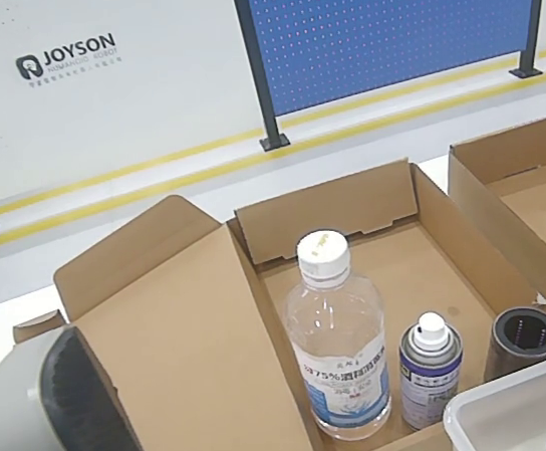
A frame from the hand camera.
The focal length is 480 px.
How do the point at (241,302) and the black cylinder near (520,341) compare, which is closer to the camera?
black cylinder near (520,341)
Which is nearest the camera out of the point at (175,228) and the point at (339,285)?
point at (339,285)
What's the distance to the spray can near (431,371) from the camera position? Give it in mm. Digits only.
309
Say how much deeper the point at (521,90) sits than the point at (308,280). Give it in mm. Digits only.
2190
If I'm looking through this camera, how far away is the point at (304,153)? Give it in mm. Digits only.
2398
Give me the depth of the point at (179,166). Give it in mm. Digits only.
2540
